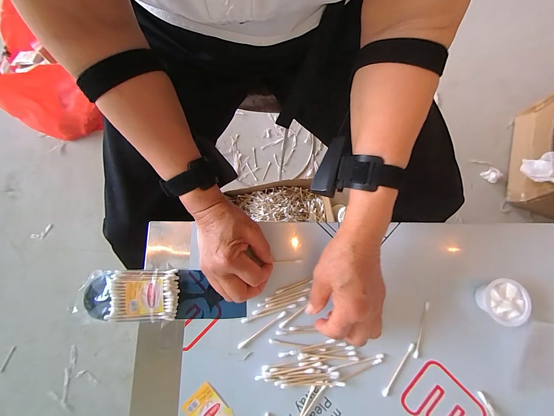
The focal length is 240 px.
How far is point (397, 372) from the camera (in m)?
0.299
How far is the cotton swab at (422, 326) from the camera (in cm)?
30.9
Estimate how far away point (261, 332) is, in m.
0.302
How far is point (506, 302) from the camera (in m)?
0.291
